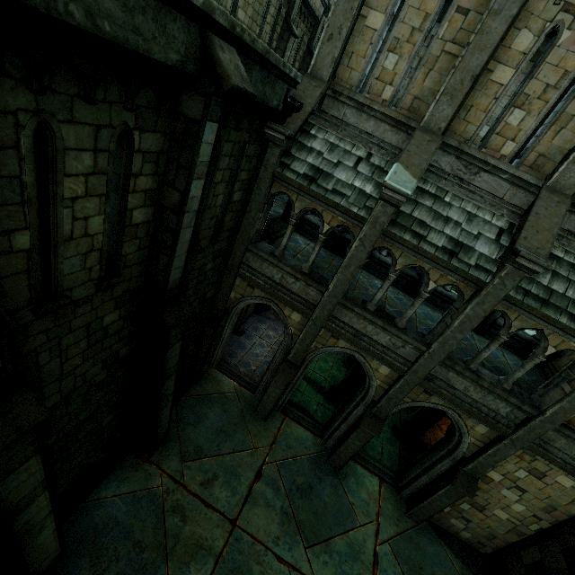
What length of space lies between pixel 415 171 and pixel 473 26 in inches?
126

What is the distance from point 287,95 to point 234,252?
4360 mm

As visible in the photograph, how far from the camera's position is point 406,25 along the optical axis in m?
6.70

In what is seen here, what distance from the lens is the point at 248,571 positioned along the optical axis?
24.3 ft

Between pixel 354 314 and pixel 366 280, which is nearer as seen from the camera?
pixel 354 314

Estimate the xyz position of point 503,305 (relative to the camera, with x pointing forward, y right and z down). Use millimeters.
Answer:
(7129, 5358, 434)

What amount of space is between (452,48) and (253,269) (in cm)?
738

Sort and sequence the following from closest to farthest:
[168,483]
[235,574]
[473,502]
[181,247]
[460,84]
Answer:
[181,247], [460,84], [235,574], [168,483], [473,502]

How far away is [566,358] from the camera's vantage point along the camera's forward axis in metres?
11.9

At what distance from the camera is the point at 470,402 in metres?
8.20

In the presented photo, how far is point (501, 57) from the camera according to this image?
6352 mm

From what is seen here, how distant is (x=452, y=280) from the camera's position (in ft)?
24.1

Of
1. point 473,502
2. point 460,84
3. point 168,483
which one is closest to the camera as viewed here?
point 460,84

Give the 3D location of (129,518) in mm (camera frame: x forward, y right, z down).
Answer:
(7324, -4017, 5894)

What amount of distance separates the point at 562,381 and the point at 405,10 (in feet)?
32.4

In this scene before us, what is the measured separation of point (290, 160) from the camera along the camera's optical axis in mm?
7645

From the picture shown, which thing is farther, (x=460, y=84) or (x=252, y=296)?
(x=252, y=296)

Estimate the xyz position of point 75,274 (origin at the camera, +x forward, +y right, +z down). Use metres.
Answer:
(4.27, -3.15, -0.19)

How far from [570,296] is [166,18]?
9253 millimetres

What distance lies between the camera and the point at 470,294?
735 centimetres

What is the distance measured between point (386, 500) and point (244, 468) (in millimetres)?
5387

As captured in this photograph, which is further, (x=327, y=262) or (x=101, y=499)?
(x=327, y=262)

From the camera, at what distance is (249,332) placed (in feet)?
48.7
